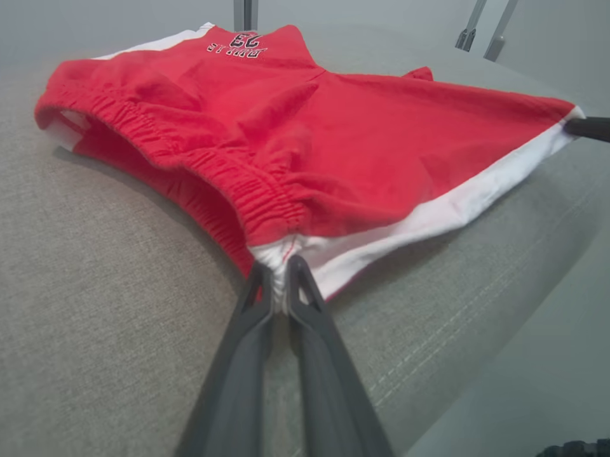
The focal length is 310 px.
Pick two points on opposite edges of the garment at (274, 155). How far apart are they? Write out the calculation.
Physical span: about 25.6 cm
Edges: (45, 92), (480, 212)
Span in the image = sqrt((480 - 45)^2 + (212 - 92)^2) = 451 px
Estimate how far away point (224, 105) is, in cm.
21.8
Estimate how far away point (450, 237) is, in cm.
19.6
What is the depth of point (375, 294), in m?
0.161
